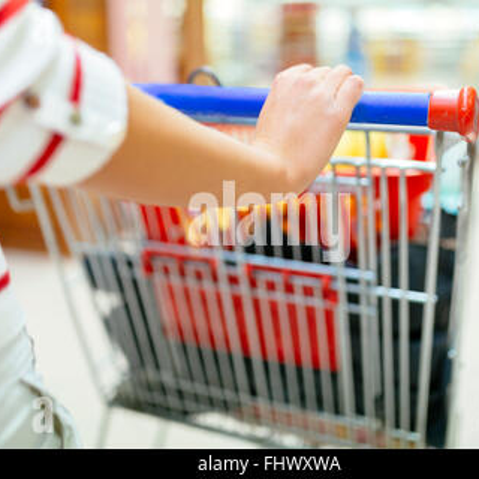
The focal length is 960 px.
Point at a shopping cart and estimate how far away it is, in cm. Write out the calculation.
Location: (282, 292)
Opposite edges: (75, 324), (461, 256)
Apparent span = √((461 − 75)² + (324 − 256)²) = 392 px
Physical span ≈ 62.9 cm
Distance = focal length × physical span / apparent span = 960 × 62.9 / 392 = 154.0 cm
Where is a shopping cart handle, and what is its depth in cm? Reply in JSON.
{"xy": [367, 108], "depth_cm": 105.6}
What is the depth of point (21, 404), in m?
0.937
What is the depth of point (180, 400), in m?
1.732
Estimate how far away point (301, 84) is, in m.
0.914
